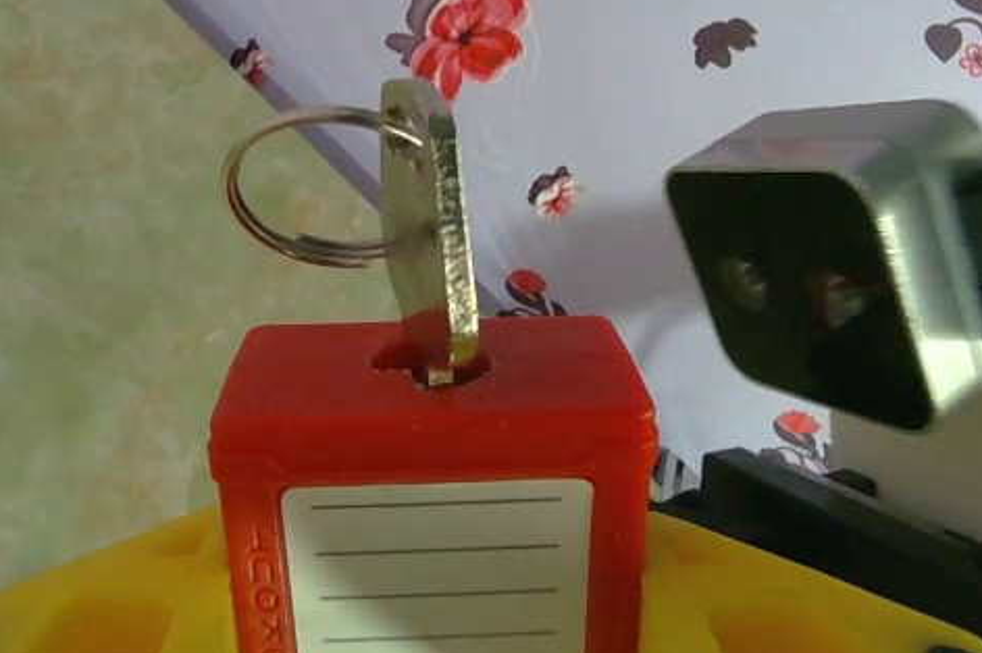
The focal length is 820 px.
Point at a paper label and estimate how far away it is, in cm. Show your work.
Position in the image: (440, 593)
Endpoints: (294, 616), (585, 606)
Size in the image = √((585 - 294)² + (616 - 606)²) = 291 px
Physical size ≈ 2.6 cm
Depth = focal length · physical size / size in the image = 820 · 2.6 / 291 = 7.3 cm
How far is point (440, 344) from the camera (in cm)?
7.4
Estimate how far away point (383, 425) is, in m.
0.067
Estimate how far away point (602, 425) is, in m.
0.067
